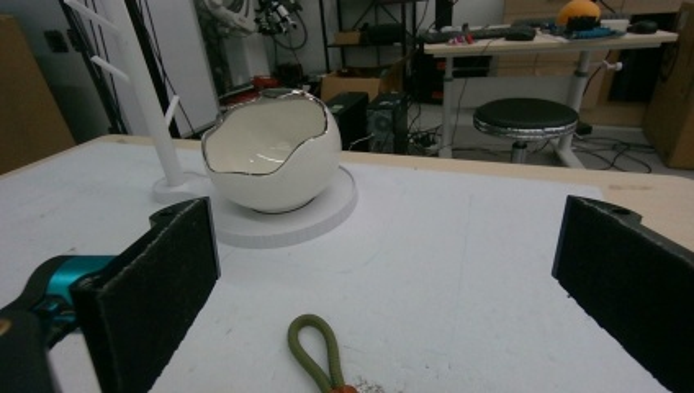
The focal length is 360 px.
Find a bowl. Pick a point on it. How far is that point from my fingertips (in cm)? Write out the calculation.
Where the fingertips would meet: pixel (374, 223), depth: about 11.2 cm
Bowl: pixel (270, 143), depth: about 40.3 cm
Ahead = object depth - fingertip depth = 40.3 - 11.2 = 29.1 cm
Right of the fingertips: about -9.4 cm
Down from the fingertips: about -6.9 cm
Straight-line distance = sqrt(ahead^2 + right^2 + down^2) = sqrt(29.1^2 + (-9.4)^2 + (-6.9)^2) = 31.3 cm
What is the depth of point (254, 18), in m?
2.633
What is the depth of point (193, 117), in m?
1.980
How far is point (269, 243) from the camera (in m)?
0.329
